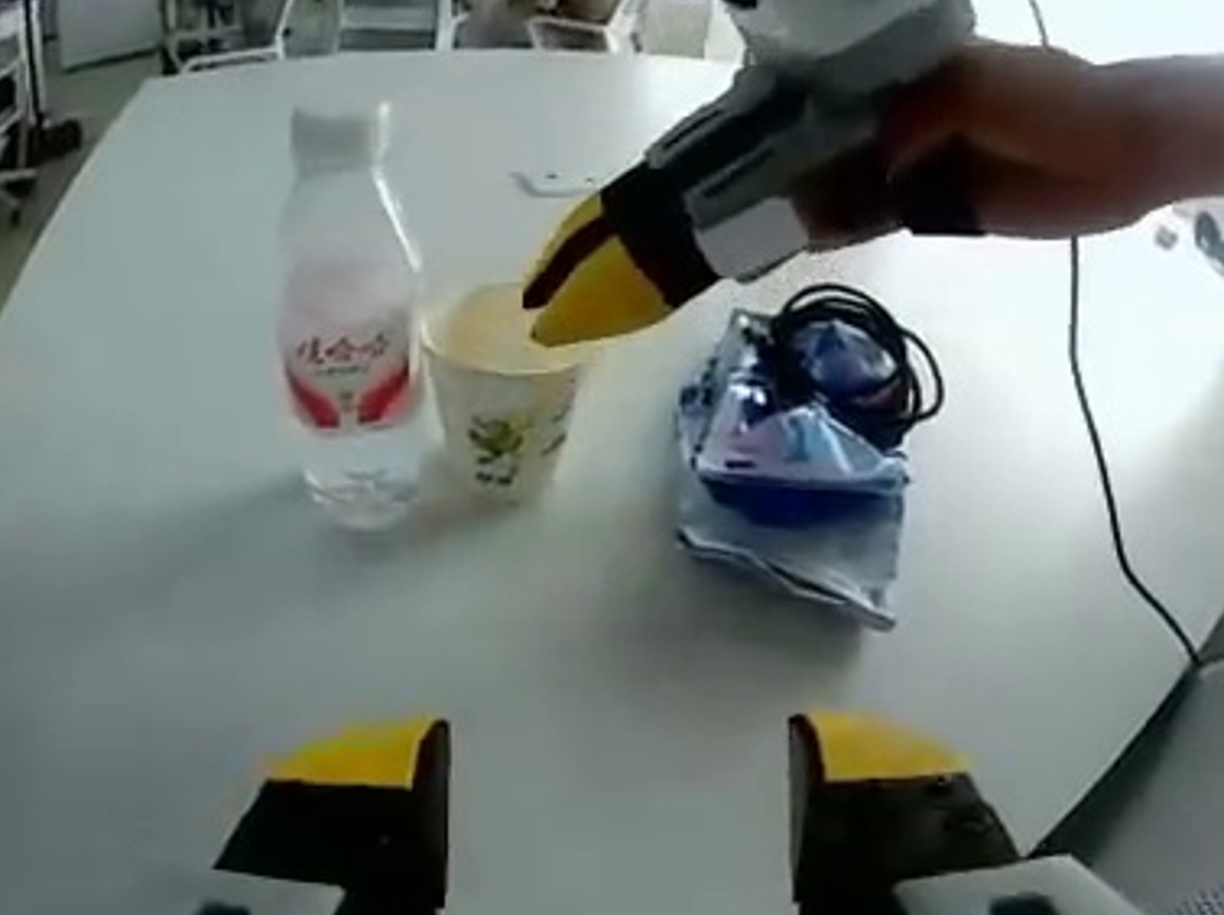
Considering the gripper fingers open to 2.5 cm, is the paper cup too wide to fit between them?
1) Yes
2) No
1
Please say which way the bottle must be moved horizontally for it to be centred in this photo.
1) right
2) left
1
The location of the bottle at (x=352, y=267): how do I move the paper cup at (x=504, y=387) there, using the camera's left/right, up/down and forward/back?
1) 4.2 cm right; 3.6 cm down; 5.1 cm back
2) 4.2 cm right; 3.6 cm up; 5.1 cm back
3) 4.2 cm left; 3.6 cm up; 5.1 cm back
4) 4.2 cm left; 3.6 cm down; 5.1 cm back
3
